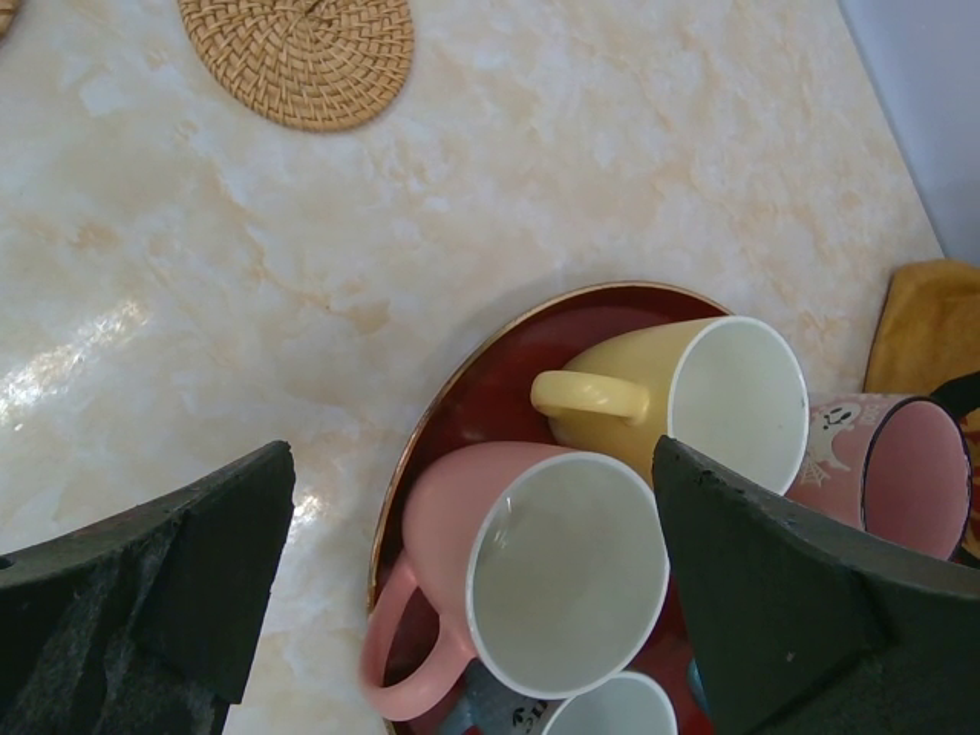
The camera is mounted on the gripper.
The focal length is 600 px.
If the pink cup at pixel [885, 470] were pushed directly away from the centre of the photo, which way would it move in the image, right or left?
Answer: right
Which way, left or right in the camera view, would the pale yellow cup at pixel [712, 383] need to slide to close the horizontal gap with the pink cup at pixel [885, 470]?
Answer: right
